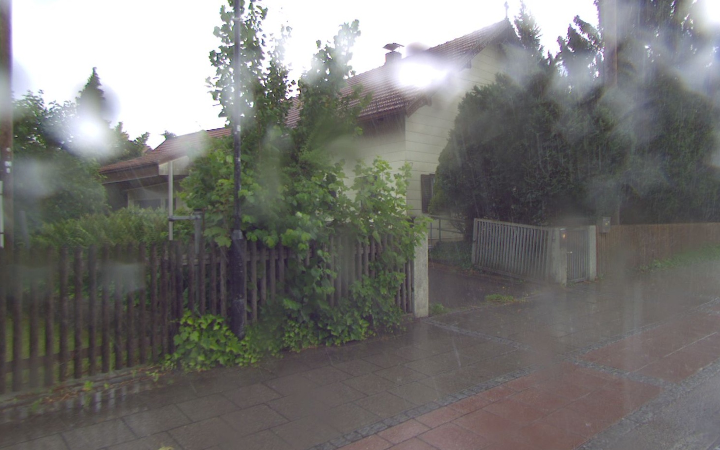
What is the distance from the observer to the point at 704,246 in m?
14.3

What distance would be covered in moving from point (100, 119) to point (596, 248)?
33973 millimetres

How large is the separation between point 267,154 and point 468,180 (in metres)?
6.05

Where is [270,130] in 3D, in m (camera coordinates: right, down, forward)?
(-1.11, -1.13, 5.96)

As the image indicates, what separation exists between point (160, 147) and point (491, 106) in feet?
76.8

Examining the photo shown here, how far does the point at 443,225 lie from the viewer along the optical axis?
14539 mm

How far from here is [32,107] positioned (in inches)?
344

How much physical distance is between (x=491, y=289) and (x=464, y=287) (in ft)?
1.49

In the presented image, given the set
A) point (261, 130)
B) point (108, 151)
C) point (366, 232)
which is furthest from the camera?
point (108, 151)

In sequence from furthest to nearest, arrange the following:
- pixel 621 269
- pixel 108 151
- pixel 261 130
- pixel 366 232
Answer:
pixel 108 151, pixel 621 269, pixel 366 232, pixel 261 130

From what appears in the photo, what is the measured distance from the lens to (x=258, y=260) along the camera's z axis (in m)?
4.92

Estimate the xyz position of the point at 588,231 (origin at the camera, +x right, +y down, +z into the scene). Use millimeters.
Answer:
(4526, 125, 9837)

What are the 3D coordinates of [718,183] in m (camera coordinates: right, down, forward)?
(10.71, -1.19, 14.98)

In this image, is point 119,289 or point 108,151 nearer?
point 119,289

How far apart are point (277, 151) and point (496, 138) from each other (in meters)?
6.14

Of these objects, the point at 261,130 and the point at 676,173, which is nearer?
the point at 261,130

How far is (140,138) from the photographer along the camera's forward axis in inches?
1278

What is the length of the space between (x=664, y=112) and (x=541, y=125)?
7439mm

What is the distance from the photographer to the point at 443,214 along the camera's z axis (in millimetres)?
14526

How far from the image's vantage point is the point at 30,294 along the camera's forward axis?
20.2ft

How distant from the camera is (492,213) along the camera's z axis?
11995 mm

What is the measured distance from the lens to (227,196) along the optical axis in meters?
4.60

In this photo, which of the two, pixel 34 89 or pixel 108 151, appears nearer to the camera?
pixel 34 89
